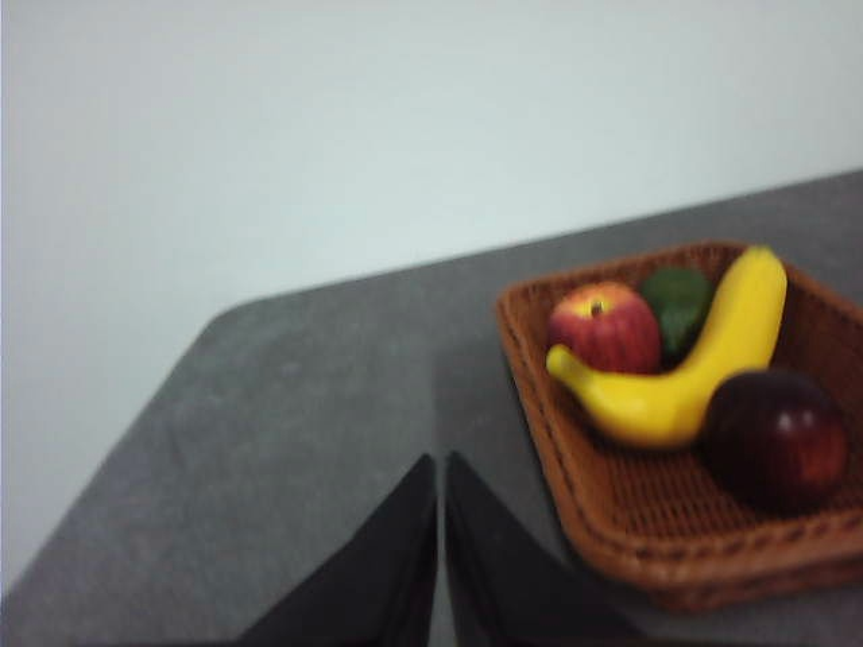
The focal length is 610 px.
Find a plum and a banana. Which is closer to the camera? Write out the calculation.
Plum: at (776, 437), depth ≈ 27.0 cm
Banana: at (688, 365), depth ≈ 34.5 cm
Depths: 27.0 < 34.5
Closer: plum
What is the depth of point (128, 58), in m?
0.636
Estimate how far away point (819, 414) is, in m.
0.269
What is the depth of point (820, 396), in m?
0.274
